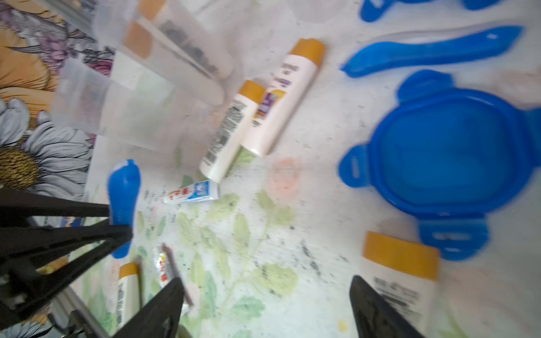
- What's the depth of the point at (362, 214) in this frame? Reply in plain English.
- The camera is separated from the point at (362, 214) by 15.8 centimeters.
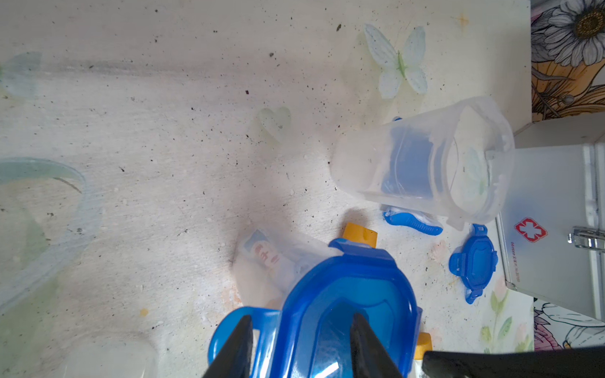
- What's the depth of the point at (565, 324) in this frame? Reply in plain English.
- The camera is separated from the point at (565, 324) by 50.9 centimeters.
